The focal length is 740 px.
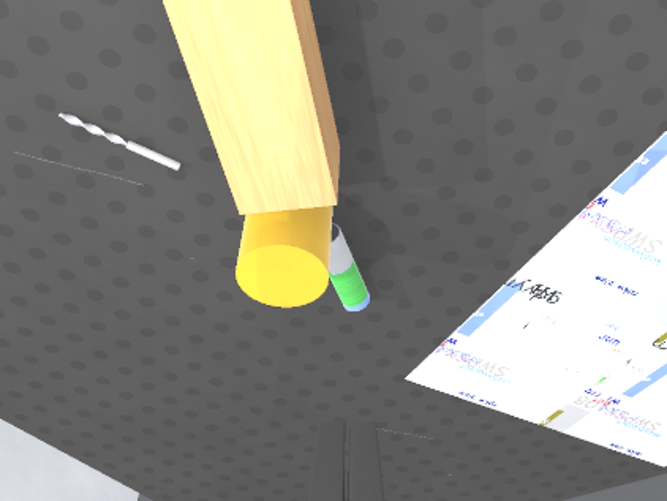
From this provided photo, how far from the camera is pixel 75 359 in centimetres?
43.6

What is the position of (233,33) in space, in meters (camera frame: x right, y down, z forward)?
(-0.032, -0.070, 0.239)

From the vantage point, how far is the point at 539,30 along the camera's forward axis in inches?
10.75

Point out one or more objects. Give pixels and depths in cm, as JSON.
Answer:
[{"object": "battery", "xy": [346, 274], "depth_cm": 35.4}, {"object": "cylinder", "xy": [285, 255], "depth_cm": 29.6}, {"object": "block", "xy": [255, 60], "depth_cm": 24.6}]

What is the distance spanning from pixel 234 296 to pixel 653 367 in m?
0.24

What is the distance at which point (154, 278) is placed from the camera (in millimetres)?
382

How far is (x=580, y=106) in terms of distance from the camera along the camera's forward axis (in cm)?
29.6

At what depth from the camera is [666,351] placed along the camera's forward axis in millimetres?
410

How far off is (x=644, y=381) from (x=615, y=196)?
155mm

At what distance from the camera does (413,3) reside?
268 millimetres

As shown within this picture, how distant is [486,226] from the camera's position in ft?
1.14

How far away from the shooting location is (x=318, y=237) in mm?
304

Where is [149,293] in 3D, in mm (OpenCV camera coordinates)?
(-96, 22, 390)
